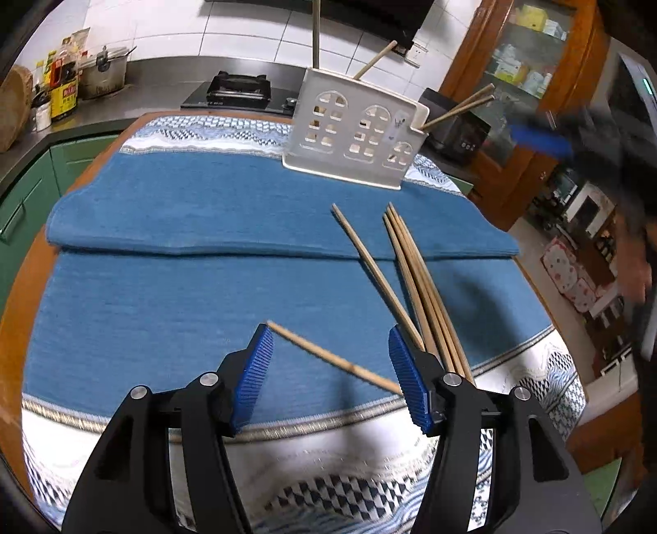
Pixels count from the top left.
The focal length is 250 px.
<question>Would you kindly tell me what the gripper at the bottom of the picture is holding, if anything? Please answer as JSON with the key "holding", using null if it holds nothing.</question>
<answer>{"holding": null}</answer>
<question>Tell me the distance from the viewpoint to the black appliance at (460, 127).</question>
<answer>About 29.7 inches.</answer>
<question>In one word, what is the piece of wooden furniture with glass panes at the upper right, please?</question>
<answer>Cabinet</answer>
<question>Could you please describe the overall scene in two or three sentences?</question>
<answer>A table in a kitchen is covered with a blue and white patterned cloth, with several wooden sticks and a pale slotted holder on it. Black gripper arms with blue pads reach in from the bottom of the picture, and another dark arm-like device appears on the right. Behind the table are a counter with a stove and bottles, white wall tiles, and a wooden cabinet with glass doors.</answer>
